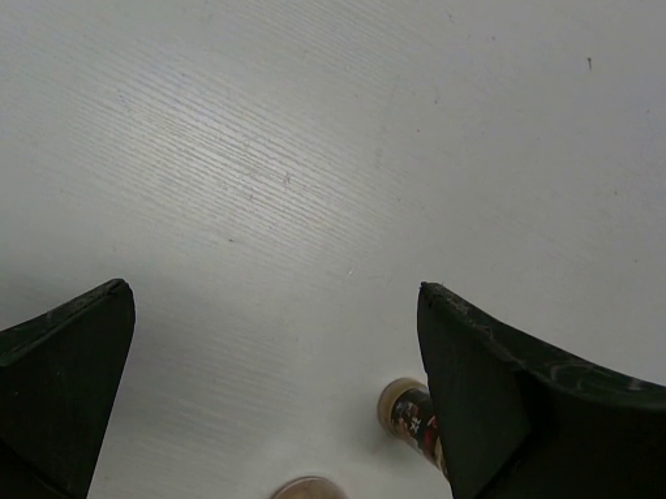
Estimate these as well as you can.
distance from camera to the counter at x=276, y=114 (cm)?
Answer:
around 31.2 cm
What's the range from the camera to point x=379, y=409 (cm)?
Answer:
around 34.9 cm
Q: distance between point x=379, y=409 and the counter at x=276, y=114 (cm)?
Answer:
around 20.5 cm
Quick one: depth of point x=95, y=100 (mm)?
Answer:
around 273 mm
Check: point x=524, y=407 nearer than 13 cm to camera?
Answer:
yep
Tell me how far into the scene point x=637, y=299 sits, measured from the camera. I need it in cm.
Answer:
around 43.2 cm
